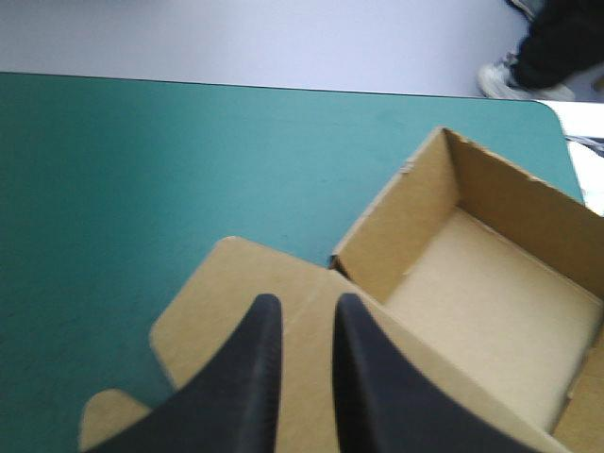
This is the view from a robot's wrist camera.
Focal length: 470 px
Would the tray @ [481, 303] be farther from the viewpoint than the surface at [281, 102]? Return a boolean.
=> false
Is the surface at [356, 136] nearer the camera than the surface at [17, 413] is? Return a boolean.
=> false
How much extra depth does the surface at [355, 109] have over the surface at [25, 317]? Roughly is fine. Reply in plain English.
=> From the viewpoint, the surface at [355, 109] is farther than the surface at [25, 317] by approximately 13 centimetres.
